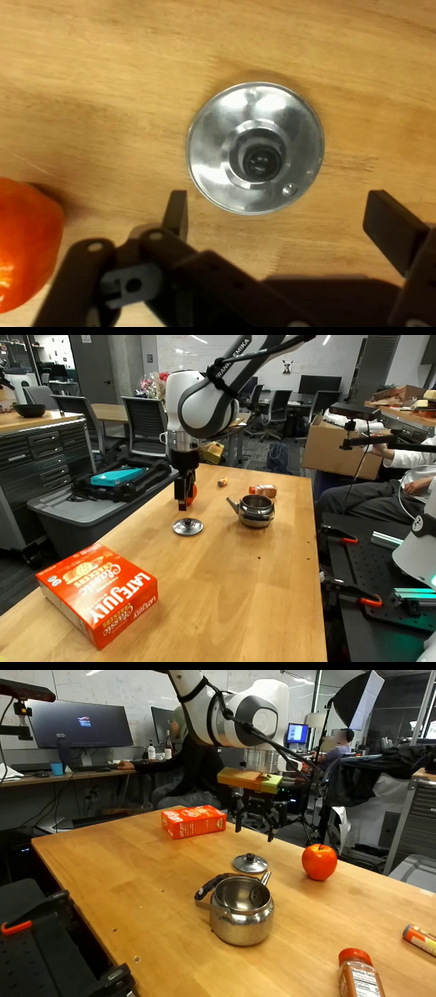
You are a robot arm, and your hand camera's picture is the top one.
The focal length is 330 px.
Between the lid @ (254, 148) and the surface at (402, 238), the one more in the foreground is the surface at (402, 238).
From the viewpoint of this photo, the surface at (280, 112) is 223 mm away.
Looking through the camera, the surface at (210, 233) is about 264 mm away.
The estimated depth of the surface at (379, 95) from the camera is 232 mm.
